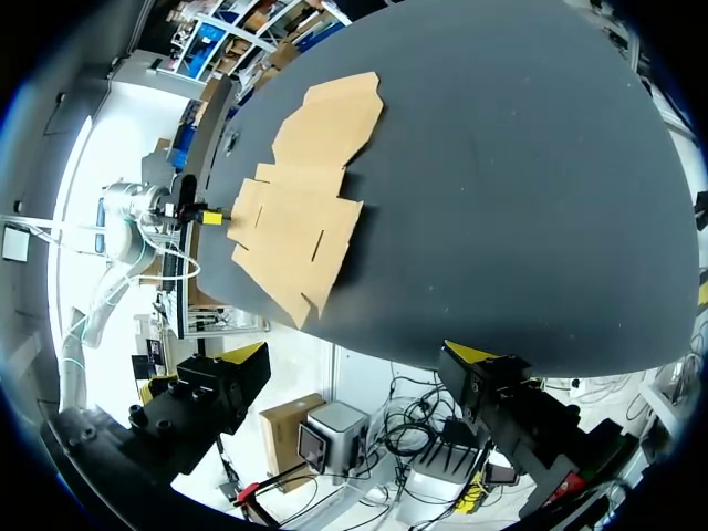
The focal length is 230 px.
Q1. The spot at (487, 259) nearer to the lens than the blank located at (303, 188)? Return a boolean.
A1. True

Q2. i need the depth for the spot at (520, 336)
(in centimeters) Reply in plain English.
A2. The z-distance from the camera to the spot at (520, 336) is 15.6 cm.

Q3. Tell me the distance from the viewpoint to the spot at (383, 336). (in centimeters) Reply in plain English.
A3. The z-distance from the camera to the spot at (383, 336) is 23.9 cm.

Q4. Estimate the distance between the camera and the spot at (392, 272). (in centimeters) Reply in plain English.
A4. The depth at the spot at (392, 272) is 23.9 cm.

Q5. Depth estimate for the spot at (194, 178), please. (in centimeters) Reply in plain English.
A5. As far as I can tell, the spot at (194, 178) is 40.6 cm from the camera.

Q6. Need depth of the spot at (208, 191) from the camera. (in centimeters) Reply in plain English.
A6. From the lens, the spot at (208, 191) is about 71.1 cm away.

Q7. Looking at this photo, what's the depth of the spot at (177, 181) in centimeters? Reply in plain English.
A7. Seen from the camera, the spot at (177, 181) lies at a depth of 37.4 cm.

